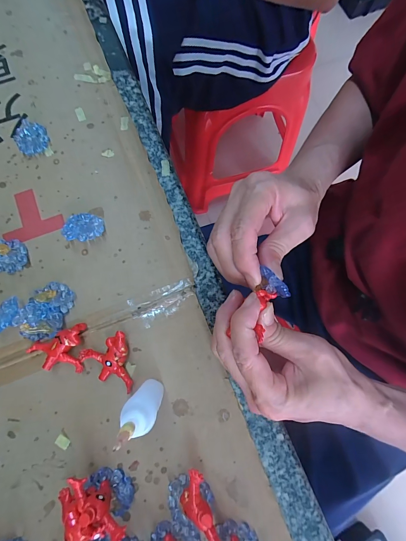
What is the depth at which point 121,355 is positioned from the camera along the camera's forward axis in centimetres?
22.9

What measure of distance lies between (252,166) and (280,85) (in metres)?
0.662

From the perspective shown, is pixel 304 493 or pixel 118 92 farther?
pixel 118 92

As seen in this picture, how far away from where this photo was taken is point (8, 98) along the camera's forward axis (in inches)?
11.59

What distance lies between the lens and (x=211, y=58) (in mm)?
490

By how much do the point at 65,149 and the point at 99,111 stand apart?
5.4 centimetres

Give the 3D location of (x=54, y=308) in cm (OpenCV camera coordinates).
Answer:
(-12.7, 3.2, 24.2)

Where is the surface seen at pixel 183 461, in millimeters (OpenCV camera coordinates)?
(-16, 154, 227)

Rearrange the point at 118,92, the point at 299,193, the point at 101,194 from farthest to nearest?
the point at 118,92, the point at 101,194, the point at 299,193

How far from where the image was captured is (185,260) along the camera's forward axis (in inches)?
10.30

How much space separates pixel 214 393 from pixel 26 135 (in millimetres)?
307

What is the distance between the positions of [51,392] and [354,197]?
342 millimetres

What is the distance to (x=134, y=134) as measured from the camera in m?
0.290

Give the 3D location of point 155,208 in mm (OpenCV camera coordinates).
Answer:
(-46, -60, 272)

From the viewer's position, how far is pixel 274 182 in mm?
200

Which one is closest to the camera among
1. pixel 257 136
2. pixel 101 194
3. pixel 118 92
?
pixel 101 194

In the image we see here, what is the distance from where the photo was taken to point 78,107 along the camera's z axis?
0.293 metres

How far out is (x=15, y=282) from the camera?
0.255 meters

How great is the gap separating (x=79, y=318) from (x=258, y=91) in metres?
0.574

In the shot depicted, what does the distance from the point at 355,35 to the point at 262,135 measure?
2.048 feet

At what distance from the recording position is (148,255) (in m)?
0.263

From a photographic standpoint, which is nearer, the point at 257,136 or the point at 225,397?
the point at 225,397

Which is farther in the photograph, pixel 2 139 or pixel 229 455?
pixel 2 139
